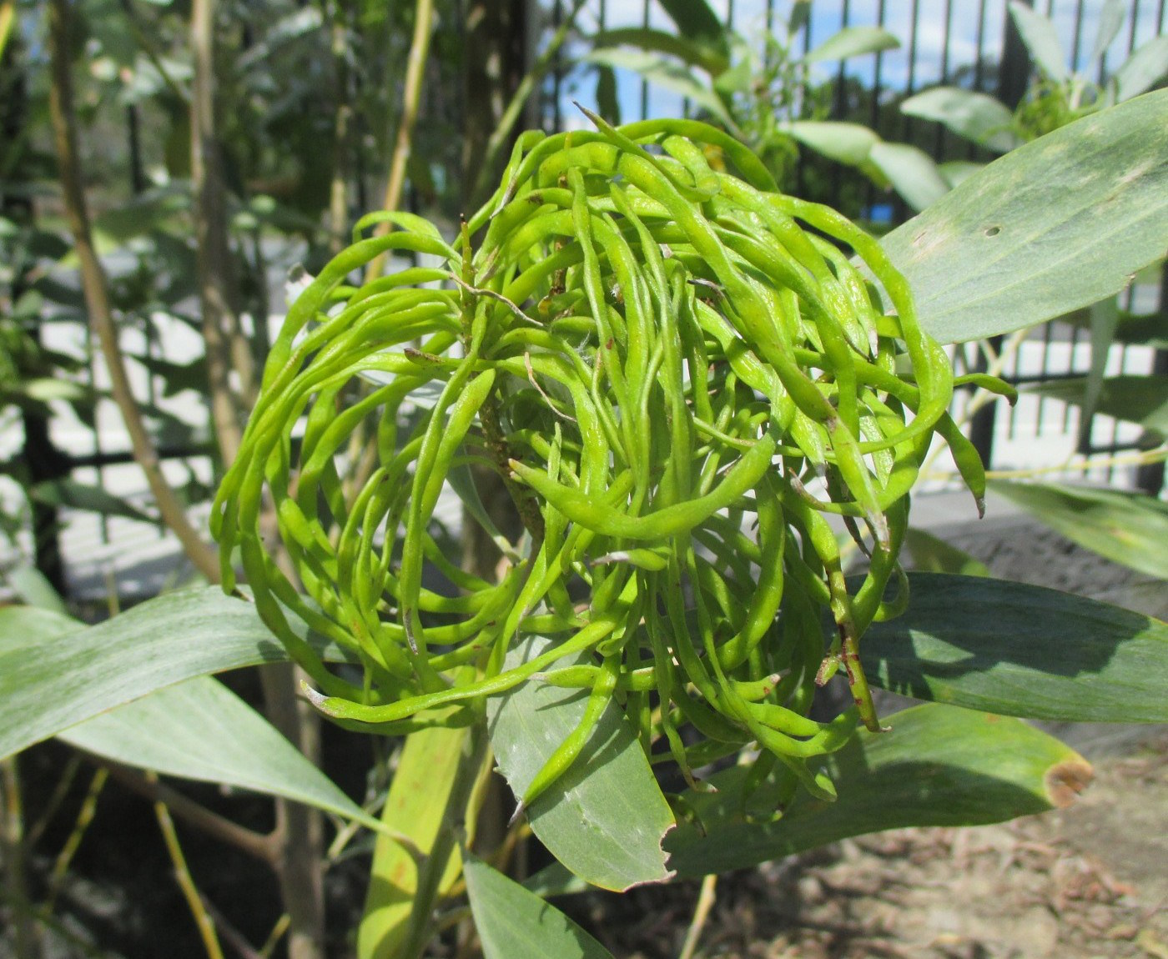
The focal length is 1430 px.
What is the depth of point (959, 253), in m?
0.18
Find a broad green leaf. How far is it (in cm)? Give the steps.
Pixel: (887, 787)
Endpoints: (666, 840), (1069, 749)
Apparent span = sqrt((1069 - 666)^2 + (840 - 749)^2) = 413 px
True span ≈ 6.0 cm
Distance = focal length * true span / apparent span = 1430 * 6.0 / 413 = 20.8 cm
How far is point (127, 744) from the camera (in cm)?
22.3
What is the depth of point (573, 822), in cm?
15.6
